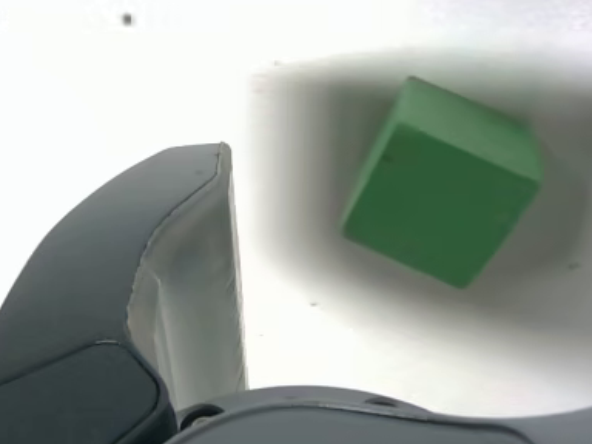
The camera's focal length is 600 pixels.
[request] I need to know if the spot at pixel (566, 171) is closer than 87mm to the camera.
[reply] nope
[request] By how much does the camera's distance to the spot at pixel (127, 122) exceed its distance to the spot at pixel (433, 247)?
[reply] 55mm
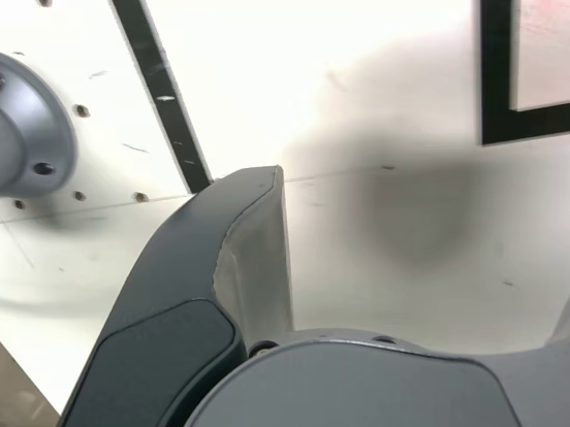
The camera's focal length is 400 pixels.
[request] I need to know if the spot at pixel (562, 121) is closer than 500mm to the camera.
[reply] yep
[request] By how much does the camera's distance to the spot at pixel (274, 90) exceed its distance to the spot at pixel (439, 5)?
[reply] 35mm
